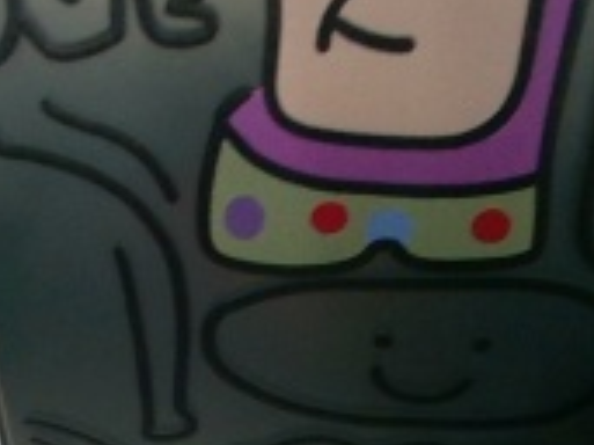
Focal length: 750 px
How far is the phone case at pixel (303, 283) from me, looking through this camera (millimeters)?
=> 71 mm
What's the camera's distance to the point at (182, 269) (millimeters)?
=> 70 mm
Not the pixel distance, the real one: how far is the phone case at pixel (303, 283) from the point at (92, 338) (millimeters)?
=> 22 mm
